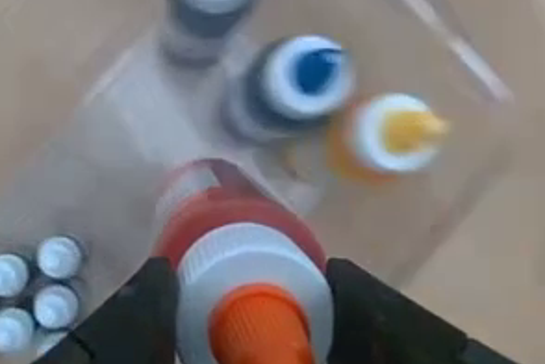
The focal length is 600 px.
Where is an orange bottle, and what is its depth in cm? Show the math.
Location: (240, 247)
Edge pixels: (179, 309), (323, 277)
Apparent size = sqrt((323 - 179)**2 + (309 - 277)**2) = 148 px
Real size ~ 2.4 cm
Distance from the camera = focal length * real size / apparent size = 600 * 2.4 / 148 = 9.7 cm
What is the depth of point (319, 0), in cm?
29.9
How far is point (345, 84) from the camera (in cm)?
20.4
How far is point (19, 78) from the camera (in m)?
0.286
